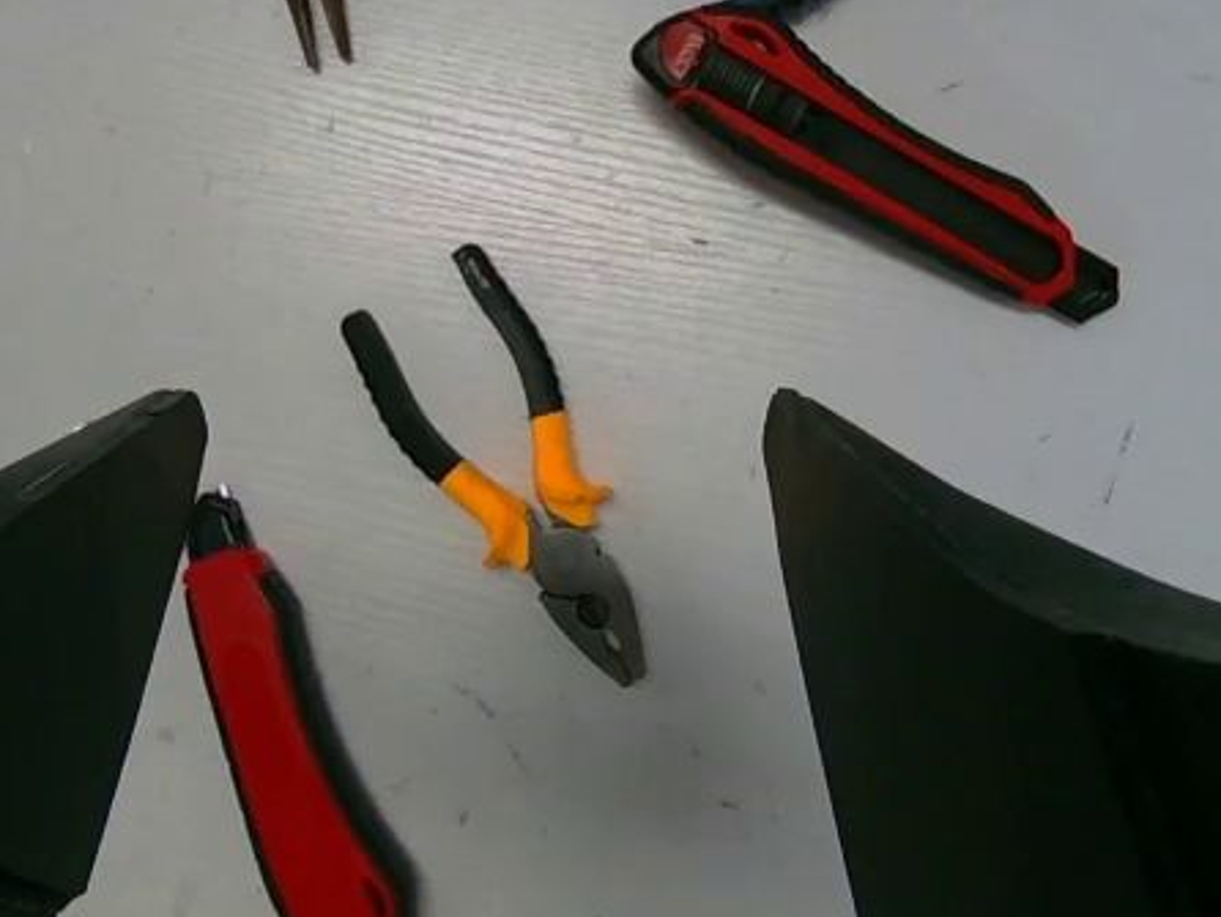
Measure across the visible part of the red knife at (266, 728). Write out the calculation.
Physical span ~ 3.3 cm
Opposite edges: (223, 743), (324, 710)
Span in the image = sqrt((324 - 223)**2 + (743 - 710)**2) = 106 px
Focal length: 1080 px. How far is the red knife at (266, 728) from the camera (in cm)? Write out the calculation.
Depth = focal length * physical span / span in the image = 1080 * 3.3 / 106 = 33.6 cm
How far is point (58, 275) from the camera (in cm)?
36.5
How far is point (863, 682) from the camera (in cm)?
10.9
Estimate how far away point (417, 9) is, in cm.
35.8
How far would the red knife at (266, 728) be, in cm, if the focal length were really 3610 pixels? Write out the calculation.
Depth = focal length * physical span / span in the image = 3610 * 3.3 / 106 = 112.4 cm
